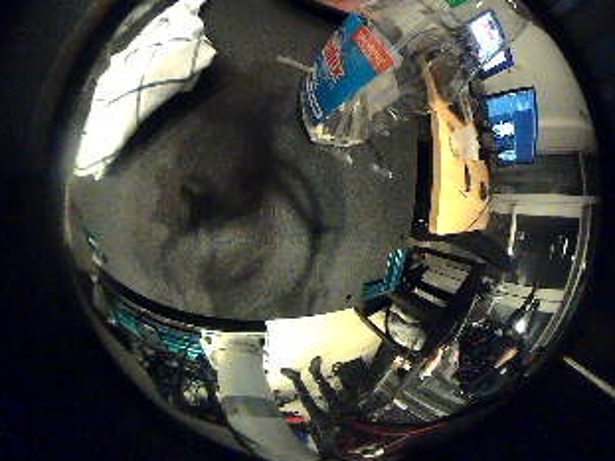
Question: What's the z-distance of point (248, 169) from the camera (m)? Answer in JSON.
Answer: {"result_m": 0.133}

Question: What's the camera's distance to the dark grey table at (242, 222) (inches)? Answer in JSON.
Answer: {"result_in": 5.7}

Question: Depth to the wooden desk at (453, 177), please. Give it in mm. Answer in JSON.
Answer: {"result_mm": 294}

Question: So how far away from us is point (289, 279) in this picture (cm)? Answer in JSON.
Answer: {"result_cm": 17.3}

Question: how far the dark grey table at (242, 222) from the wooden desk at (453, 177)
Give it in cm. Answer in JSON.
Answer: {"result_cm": 54.4}

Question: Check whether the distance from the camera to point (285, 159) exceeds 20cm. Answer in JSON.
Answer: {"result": false}

